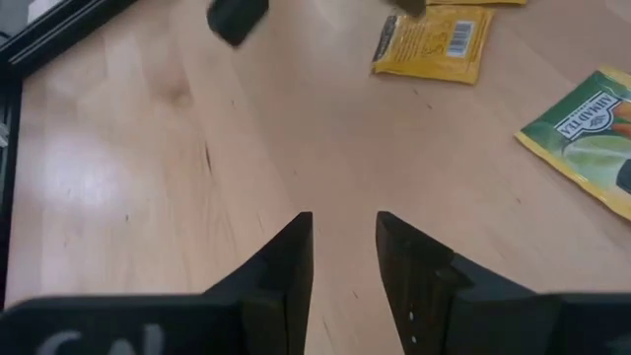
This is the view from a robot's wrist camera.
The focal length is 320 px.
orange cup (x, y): Not visible.
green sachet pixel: (592, 139)
